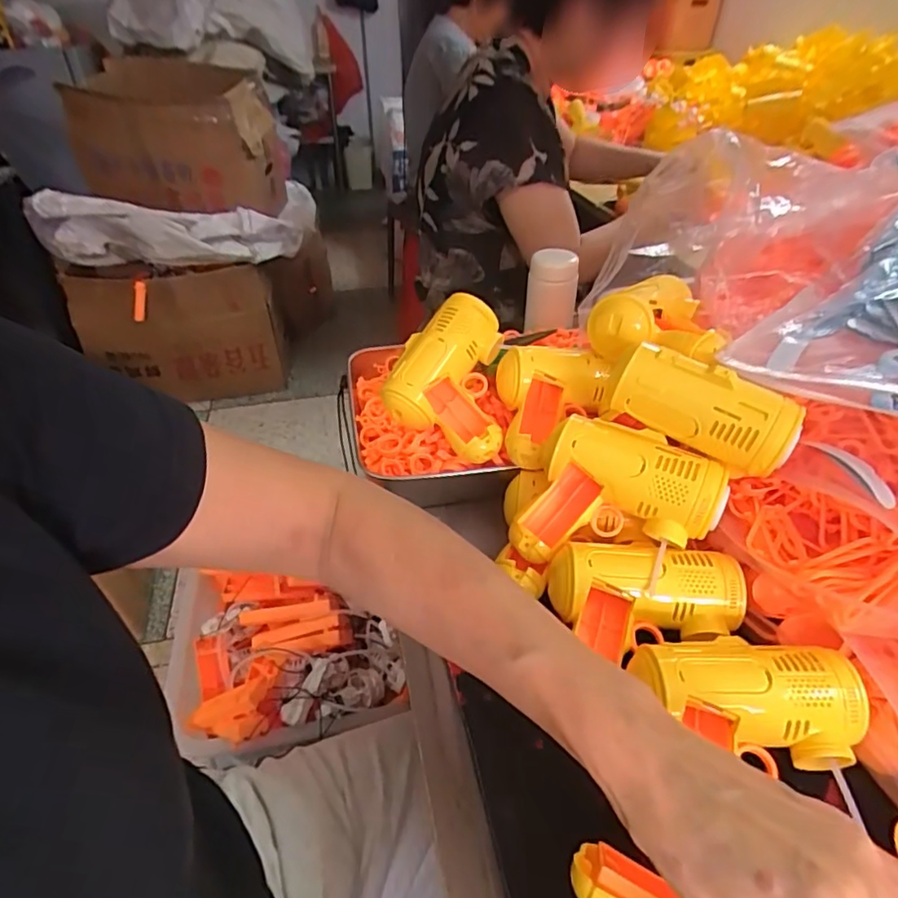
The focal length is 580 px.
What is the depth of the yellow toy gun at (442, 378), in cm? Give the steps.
Edges: (466, 293), (466, 460)
Actual span ≈ 15.4 cm
Span in the image = 460 - 293 = 167 px
Distance from the camera = focal length * actual span / span in the image = 580 * 15.4 / 167 = 53.5 cm
